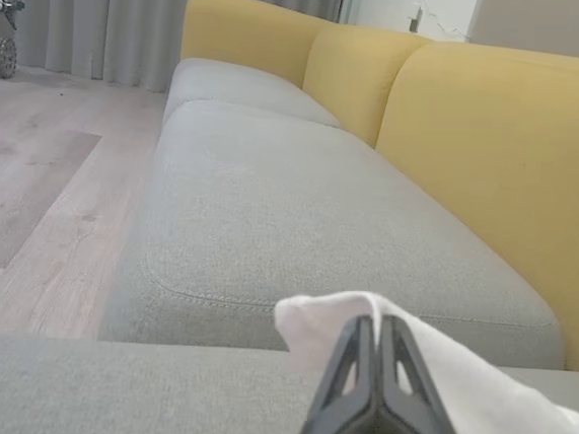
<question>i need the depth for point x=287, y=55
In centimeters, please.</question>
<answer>268.8 centimeters.</answer>
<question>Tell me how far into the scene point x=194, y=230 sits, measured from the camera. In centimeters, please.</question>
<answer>Estimated at 59.9 centimeters.</answer>
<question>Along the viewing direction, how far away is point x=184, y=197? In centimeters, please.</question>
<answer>70.0 centimeters.</answer>
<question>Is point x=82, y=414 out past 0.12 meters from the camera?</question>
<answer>yes</answer>
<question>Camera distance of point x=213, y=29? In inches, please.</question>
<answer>Approximately 106.9 inches.</answer>
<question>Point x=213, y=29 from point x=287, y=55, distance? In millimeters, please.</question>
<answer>About 384 millimeters.</answer>
